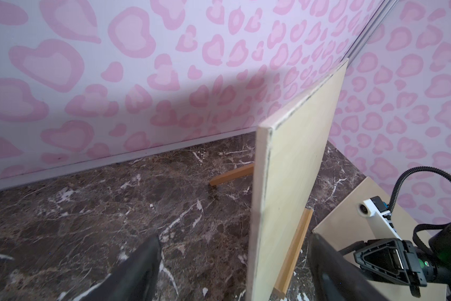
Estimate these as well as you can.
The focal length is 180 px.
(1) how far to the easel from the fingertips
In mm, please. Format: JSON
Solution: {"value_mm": 304}
